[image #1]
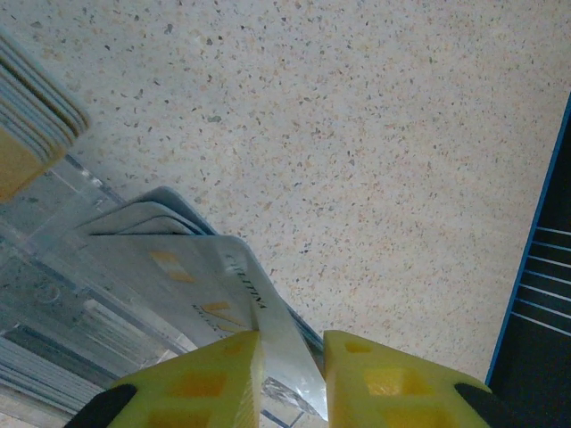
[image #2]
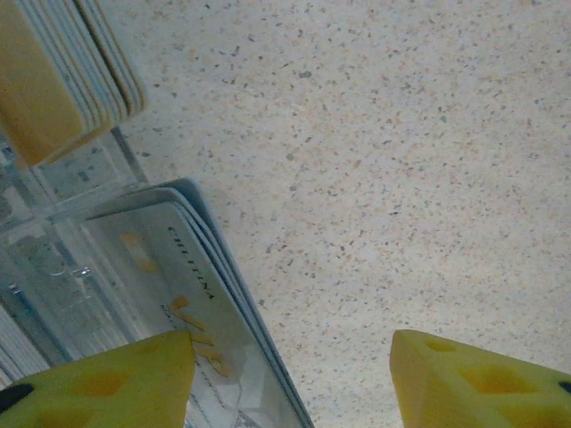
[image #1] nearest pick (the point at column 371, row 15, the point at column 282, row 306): the point at column 282, row 306
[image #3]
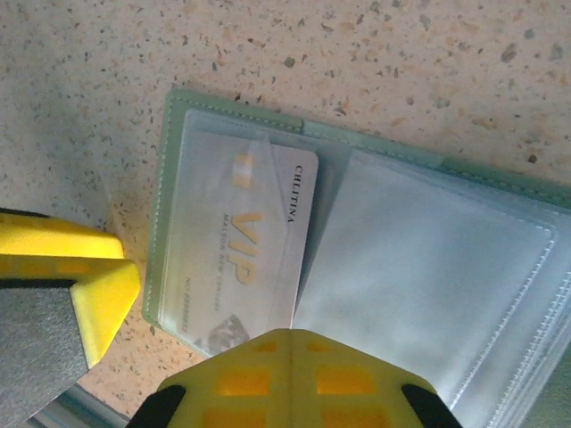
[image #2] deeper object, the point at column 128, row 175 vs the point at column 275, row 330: the point at column 275, row 330
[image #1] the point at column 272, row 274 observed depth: 22.5 centimeters
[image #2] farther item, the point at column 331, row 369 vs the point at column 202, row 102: the point at column 331, row 369
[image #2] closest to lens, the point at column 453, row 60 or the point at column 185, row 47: the point at column 185, row 47
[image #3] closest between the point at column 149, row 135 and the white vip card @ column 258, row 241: the white vip card @ column 258, row 241
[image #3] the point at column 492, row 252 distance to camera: 9.6 centimeters
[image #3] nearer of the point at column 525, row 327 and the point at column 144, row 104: the point at column 525, row 327
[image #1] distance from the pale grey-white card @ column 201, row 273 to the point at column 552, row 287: 47.2 centimeters
